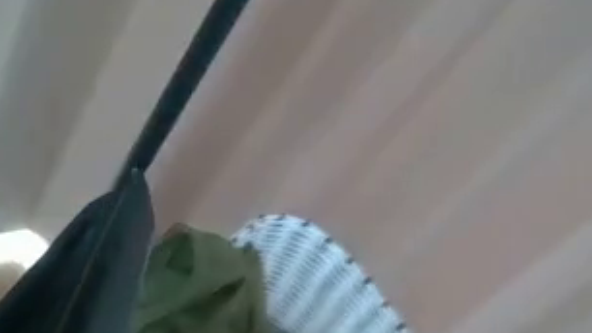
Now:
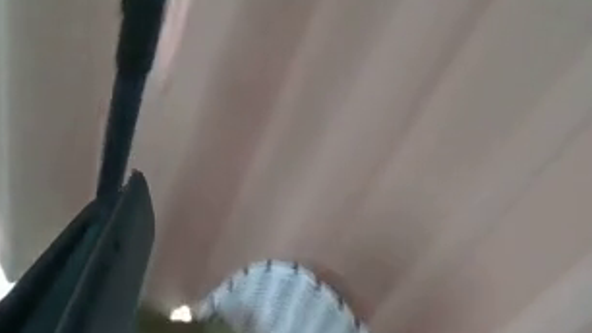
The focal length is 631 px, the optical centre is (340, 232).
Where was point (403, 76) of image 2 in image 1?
[423, 48]
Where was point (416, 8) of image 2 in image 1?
out of view
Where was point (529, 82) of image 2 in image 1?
[533, 68]
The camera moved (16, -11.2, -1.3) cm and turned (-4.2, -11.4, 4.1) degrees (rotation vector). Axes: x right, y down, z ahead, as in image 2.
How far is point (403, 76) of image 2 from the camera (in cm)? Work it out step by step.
Match in image 1: (423, 48)
Lens distortion: small
With the camera's turn undone = (423, 48) rotated by (4.2, 11.4, -4.1) degrees = (543, -24)
Disparity in x = 543 - 403 = 140 px
Pixels from centre = 543 - 340 = 203 px
Depth = (focal length * move right - pixels from centre * move ahead) / disparity = (631 * 16 - 203 * (-1.3)) / 140 = (10096 - (-263.9)) / 140 = 10359.9 / 140 = 74.0 cm
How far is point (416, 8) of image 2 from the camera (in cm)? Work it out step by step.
Match in image 1: out of view, so can't triangulate
Estimated depth: about 65.8 cm
